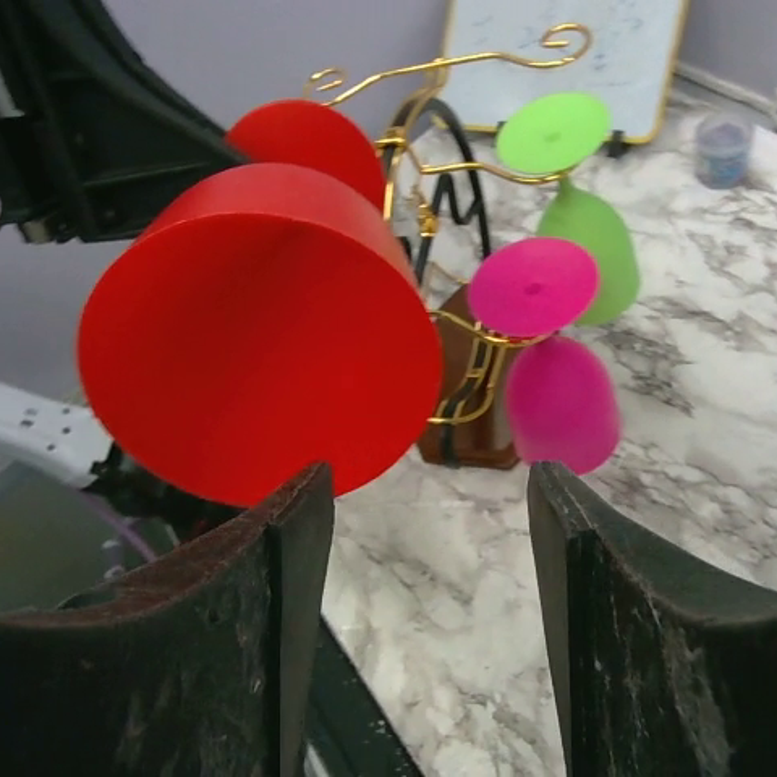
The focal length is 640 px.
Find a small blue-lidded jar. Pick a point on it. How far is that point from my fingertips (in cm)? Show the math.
Where the fingertips would meet: pixel (431, 469), depth: about 14.9 cm
Small blue-lidded jar: pixel (722, 136), depth: about 66.8 cm
Ahead = object depth - fingertip depth = 66.8 - 14.9 = 51.9 cm
Right of the fingertips: about 28.3 cm
Down from the fingertips: about -28.7 cm
Straight-line distance = sqrt(ahead^2 + right^2 + down^2) = sqrt(51.9^2 + 28.3^2 + (-28.7)^2) = 65.7 cm
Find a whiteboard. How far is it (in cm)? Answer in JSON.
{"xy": [628, 63], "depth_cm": 72.6}
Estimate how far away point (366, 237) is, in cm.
15.4
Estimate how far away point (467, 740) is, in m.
0.508
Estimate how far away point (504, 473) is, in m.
0.609
